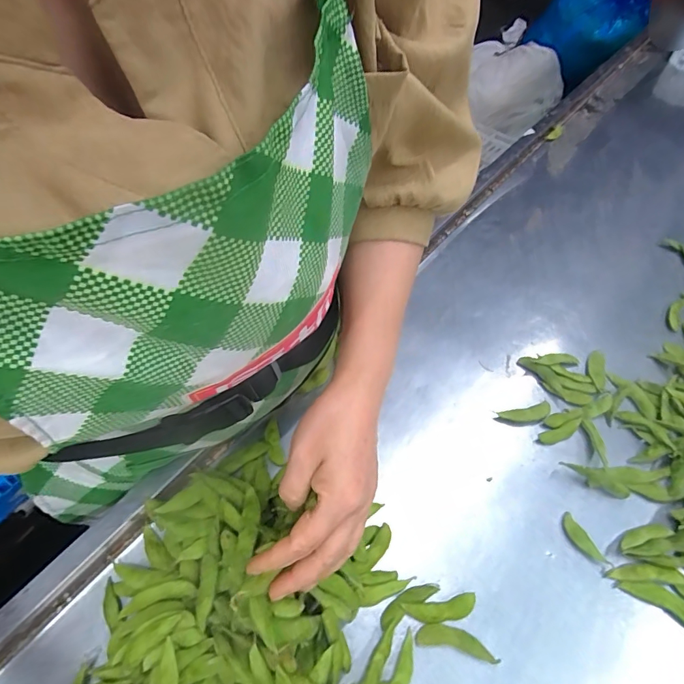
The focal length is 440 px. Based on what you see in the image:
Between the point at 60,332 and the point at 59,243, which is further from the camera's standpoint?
the point at 60,332

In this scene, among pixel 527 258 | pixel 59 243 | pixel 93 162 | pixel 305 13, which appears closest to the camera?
pixel 59 243

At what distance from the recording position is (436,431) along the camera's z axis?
436 millimetres

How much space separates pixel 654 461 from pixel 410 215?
0.339 metres

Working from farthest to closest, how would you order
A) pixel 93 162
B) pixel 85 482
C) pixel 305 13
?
pixel 85 482 > pixel 305 13 > pixel 93 162

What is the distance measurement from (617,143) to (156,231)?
0.878 m

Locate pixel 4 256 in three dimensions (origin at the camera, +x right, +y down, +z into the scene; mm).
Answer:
(-96, -24, 124)

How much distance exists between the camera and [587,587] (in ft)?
1.195

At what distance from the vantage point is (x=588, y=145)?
0.740m

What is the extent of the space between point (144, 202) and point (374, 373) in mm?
197

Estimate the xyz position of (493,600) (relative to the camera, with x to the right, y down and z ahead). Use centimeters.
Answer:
(12.3, 21.0, 35.6)

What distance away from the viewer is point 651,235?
62.6 cm

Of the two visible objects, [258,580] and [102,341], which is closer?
[102,341]

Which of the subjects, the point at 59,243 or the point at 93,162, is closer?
the point at 59,243

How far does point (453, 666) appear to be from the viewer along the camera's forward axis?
1.097 feet

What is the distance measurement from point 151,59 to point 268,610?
0.313m

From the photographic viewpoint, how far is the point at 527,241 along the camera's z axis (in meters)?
0.593

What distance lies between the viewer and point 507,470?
417 millimetres

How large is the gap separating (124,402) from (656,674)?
1.384 feet

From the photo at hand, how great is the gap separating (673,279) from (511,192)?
0.244 metres

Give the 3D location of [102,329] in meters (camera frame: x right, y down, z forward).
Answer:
(-0.091, -0.005, 0.166)

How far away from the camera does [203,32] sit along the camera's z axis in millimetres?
174

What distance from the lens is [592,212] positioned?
639mm
